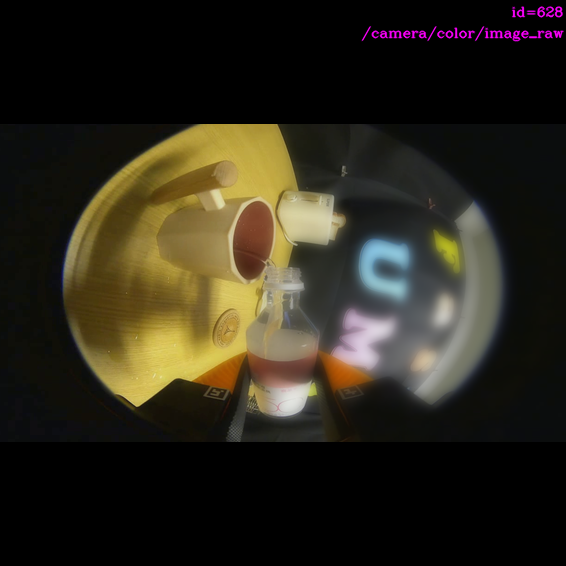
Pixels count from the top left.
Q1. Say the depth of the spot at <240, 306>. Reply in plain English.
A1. That's 12.7 in.

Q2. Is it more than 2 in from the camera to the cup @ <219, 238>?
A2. yes

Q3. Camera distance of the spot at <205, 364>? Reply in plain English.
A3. Approximately 8.3 in.

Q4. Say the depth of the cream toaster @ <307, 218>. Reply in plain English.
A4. Looks like 14.3 in.

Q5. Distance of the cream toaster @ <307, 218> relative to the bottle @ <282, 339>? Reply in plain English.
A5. approx 14.5 in

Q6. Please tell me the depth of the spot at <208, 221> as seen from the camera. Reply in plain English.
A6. It's roughly 3.3 in from the lens.

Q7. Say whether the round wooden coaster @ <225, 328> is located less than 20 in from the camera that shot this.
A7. yes

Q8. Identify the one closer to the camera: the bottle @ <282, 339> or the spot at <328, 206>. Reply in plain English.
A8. the bottle @ <282, 339>

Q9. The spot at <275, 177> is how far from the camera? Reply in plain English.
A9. That's 13.6 in.

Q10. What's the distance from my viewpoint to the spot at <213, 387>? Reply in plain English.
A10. I'd say 2.4 in.

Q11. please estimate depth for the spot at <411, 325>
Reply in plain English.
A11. The depth is 21.6 in.

